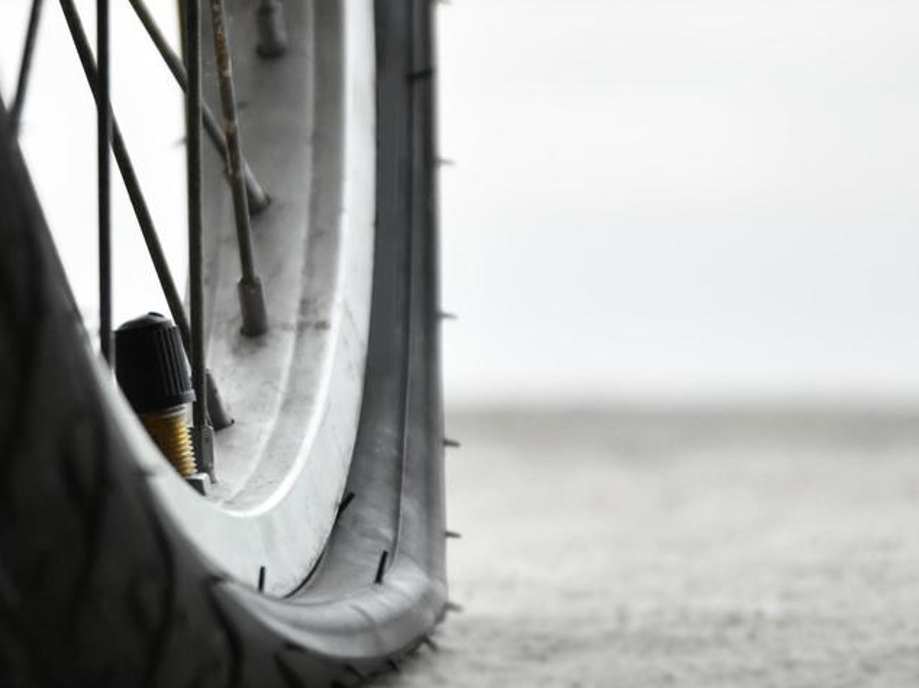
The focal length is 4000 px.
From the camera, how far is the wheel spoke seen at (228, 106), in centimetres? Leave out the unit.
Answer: 76.2
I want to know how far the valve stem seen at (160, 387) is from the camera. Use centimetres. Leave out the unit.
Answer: 71.7
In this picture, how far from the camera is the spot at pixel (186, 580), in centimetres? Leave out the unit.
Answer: 65.6
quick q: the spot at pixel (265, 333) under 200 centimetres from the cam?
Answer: Yep
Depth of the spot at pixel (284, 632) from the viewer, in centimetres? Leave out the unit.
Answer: 68.2
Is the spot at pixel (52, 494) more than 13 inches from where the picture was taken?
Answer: Yep
